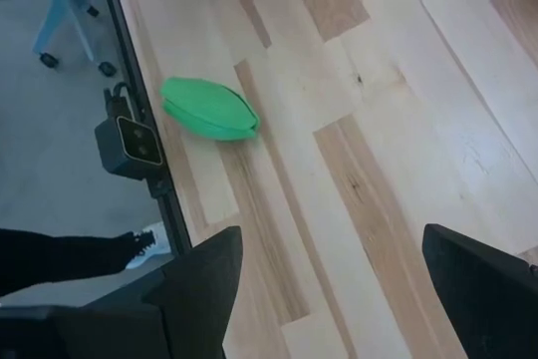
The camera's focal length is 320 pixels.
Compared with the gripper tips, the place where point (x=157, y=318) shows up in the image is lower.
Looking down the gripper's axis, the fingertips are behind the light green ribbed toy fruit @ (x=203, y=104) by 0.182 meters.
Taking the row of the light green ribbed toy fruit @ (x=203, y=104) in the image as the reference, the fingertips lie below it.
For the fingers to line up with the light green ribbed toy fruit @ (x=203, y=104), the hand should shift 0.095 meters left.
